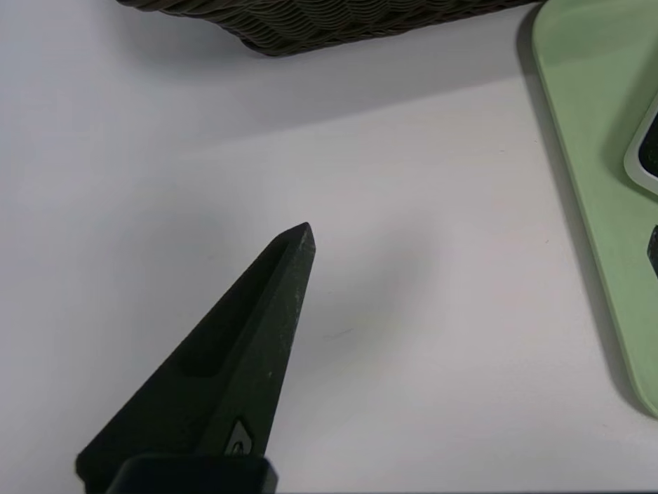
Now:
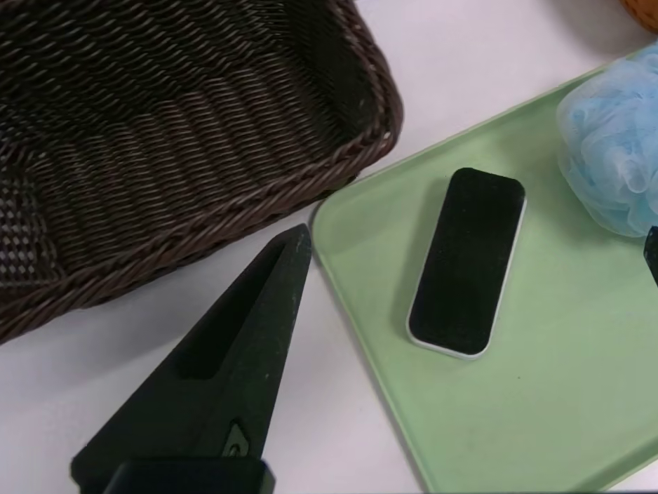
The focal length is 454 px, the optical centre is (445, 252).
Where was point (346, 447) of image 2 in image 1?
[526, 281]
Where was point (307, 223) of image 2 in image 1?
[519, 25]
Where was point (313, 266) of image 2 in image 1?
[517, 75]
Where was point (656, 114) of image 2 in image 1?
out of view
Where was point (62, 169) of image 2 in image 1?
out of view
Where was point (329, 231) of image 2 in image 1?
[546, 38]
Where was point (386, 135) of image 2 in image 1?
out of view
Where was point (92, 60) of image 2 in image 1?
out of view
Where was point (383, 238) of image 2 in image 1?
[607, 60]
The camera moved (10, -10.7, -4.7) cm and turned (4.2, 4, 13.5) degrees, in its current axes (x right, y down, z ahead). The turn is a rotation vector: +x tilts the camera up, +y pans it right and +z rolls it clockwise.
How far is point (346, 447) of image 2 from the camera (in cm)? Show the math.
Same point in image 1: (526, 281)
Lens distortion: small
Corrected for the turn = (526, 281) rotated by (-4.2, -4, -13.5) degrees = (503, 298)
Parallax in x = 503 - 346 = 157 px
Pixels from centre = 503 - 445 = 58 px
Depth = (focal length * move right - pixels from centre * move ahead) / parallax = (454 * 10 - 58 * (-4.7)) / 157 = (4540 - (-272.6)) / 157 = 4812.6 / 157 = 30.7 cm
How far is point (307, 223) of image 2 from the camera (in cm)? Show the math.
Same point in image 1: (519, 25)
Lens distortion: small
Corrected for the turn = (519, 25) rotated by (-4.2, -4, -13.5) degrees = (436, 59)
Parallax in y = 59 - 223 = -164 px
Pixels from centre = 59 - 252 = -193 px
Depth = (focal length * move down - pixels from centre * move ahead) / parallax = (454 * (-10.7) - (-193) * (-4.7)) / (-164) = (-4857.8 - 907.1) / (-164) = -5764.9 / (-164) = 35.2 cm
